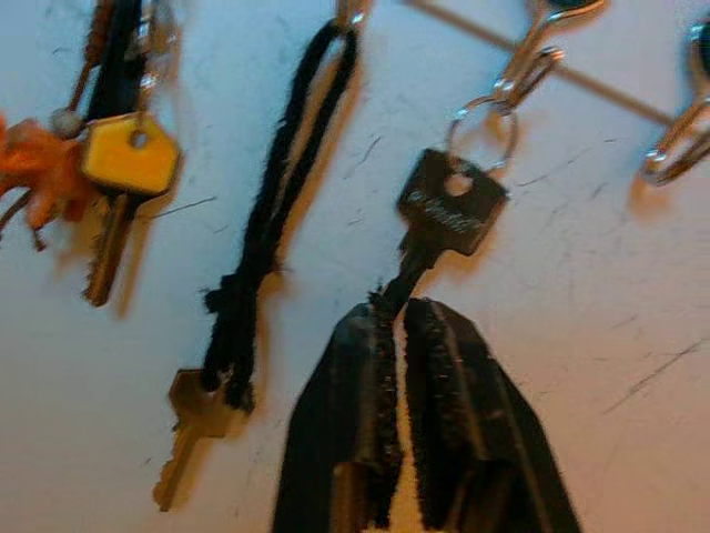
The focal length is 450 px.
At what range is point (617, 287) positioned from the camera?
11.5cm

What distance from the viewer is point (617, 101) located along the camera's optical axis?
0.352 feet

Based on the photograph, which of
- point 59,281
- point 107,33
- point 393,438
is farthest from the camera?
point 59,281

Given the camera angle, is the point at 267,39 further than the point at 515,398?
Yes

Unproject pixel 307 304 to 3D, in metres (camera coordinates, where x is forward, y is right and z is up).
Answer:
(0.121, -0.013, -0.012)

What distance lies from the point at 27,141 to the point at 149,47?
34 millimetres

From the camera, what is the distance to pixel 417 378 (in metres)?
0.085

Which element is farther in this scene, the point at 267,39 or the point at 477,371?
the point at 267,39

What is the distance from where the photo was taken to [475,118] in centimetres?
11.0

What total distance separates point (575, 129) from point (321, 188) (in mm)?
64

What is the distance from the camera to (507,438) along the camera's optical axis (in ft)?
0.224

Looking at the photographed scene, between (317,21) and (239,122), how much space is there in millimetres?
31

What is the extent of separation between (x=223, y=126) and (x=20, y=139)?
0.043 metres

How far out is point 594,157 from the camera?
4.32 inches

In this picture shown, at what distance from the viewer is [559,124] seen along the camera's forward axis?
109 millimetres

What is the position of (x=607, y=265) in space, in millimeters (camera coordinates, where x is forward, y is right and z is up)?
(114, 64, -1)

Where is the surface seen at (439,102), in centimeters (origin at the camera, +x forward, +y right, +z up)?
(11.0, 2.1, 3.9)

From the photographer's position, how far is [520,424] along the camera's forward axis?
7.1cm

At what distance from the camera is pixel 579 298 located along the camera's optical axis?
11.6cm

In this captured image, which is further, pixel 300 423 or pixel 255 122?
pixel 255 122

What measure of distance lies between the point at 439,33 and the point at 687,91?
60mm

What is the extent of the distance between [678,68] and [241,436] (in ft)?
0.481

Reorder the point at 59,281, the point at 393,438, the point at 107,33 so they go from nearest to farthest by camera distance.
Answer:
1. the point at 393,438
2. the point at 107,33
3. the point at 59,281
